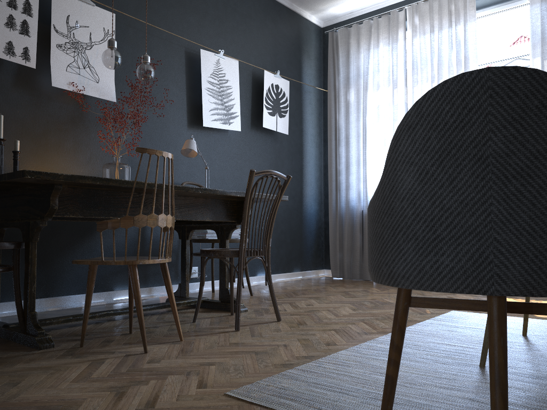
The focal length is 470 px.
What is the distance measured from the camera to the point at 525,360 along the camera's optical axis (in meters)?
1.79

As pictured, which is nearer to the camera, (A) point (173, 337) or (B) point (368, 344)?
(B) point (368, 344)

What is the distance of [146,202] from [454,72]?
10.9 ft

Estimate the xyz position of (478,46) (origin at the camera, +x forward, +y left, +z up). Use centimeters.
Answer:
(470, -204, 165)

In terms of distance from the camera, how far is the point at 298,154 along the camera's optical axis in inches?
205

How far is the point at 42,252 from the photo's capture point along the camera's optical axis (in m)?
3.03

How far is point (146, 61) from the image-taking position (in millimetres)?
2914

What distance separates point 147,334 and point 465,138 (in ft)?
5.91

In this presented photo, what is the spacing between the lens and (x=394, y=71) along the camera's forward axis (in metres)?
4.81

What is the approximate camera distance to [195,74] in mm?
4082

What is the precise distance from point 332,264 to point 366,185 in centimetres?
94

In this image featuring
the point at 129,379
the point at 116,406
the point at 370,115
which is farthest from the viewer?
the point at 370,115

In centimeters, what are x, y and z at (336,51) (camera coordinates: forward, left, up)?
(533, -71, 181)

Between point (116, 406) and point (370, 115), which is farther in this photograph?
point (370, 115)

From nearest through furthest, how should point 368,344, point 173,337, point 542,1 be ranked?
point 368,344
point 173,337
point 542,1

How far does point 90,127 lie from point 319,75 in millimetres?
3074

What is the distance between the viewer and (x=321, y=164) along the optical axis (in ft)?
18.2

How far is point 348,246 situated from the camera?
16.9 feet

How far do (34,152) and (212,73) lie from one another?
1691mm

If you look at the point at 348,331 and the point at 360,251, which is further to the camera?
the point at 360,251

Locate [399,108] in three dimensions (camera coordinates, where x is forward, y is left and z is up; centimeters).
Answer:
(483, -128, 106)

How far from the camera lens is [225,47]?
438cm

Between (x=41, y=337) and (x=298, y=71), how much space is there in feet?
13.3
